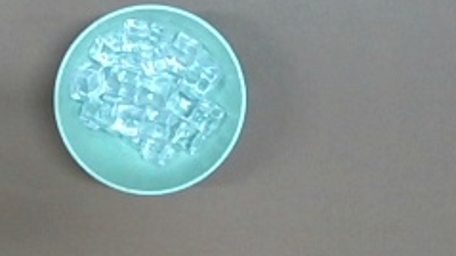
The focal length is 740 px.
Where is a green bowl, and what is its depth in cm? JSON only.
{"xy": [105, 155], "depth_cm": 54.9}
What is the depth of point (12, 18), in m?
0.562
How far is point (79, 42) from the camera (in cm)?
51.7
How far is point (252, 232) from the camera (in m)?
0.585
